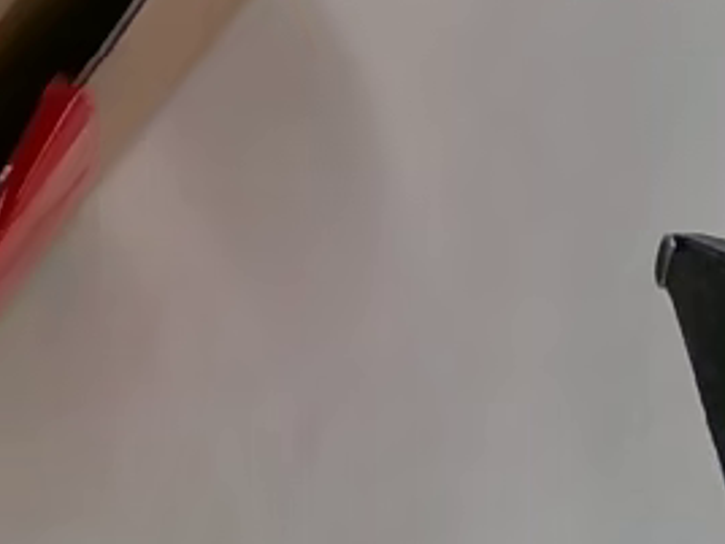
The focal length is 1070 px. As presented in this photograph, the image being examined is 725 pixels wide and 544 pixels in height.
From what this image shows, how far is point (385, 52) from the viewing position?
16.8 centimetres

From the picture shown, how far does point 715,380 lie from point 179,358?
84 mm

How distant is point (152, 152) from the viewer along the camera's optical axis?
0.532 ft

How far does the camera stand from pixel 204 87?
0.540 feet

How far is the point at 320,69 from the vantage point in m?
0.167

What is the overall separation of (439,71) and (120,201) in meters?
0.054

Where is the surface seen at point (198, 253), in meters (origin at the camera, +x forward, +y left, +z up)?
(0.160, 0.025, 0.003)

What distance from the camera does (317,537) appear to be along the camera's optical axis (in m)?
0.153

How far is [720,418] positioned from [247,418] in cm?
7.8

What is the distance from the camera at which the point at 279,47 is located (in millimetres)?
167

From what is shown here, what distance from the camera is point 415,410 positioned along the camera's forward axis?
0.156m

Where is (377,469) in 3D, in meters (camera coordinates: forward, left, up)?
(0.155, -0.002, -0.028)

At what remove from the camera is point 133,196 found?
0.526 feet

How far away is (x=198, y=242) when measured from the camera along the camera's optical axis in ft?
0.527

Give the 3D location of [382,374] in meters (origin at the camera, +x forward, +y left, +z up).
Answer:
(0.158, -0.002, -0.015)
